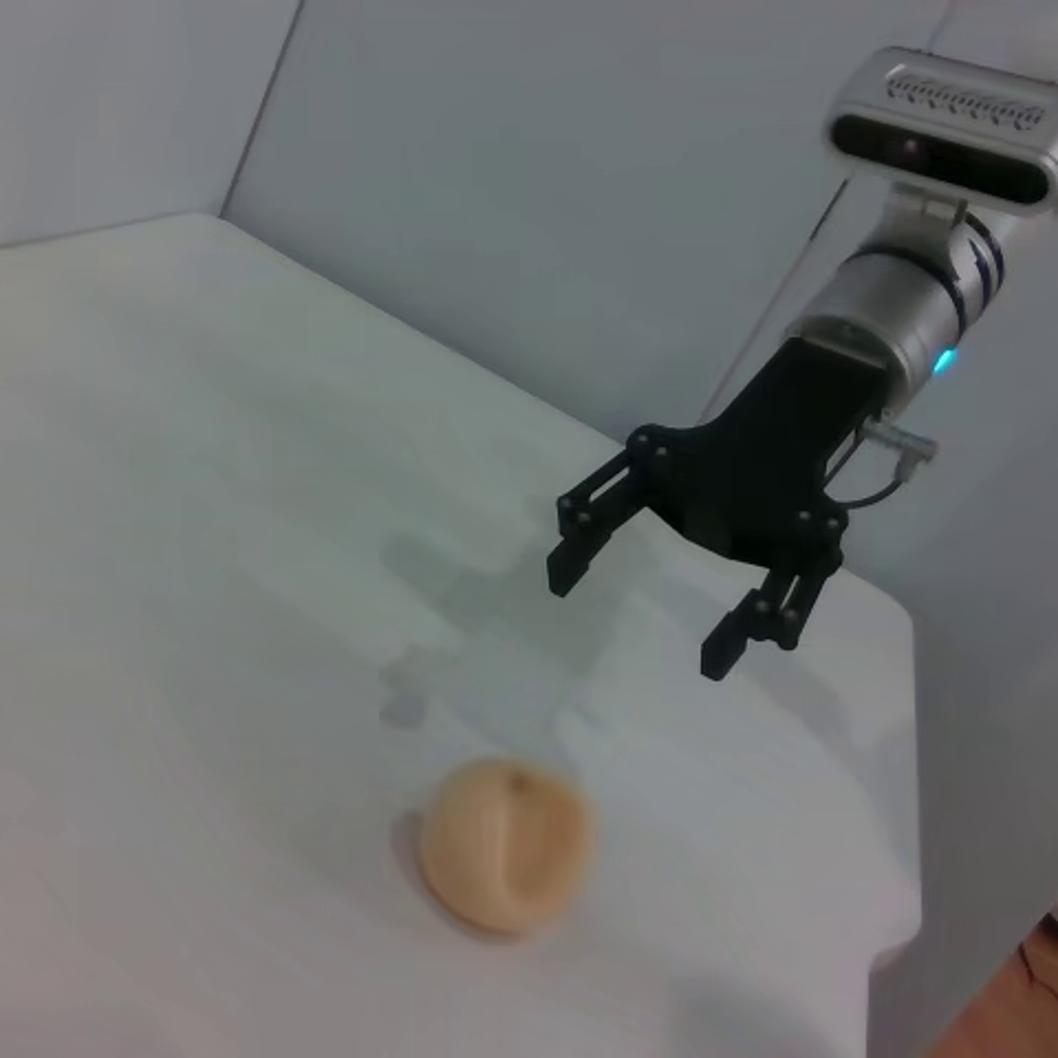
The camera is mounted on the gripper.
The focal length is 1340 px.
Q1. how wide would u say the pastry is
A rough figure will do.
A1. roughly 59mm

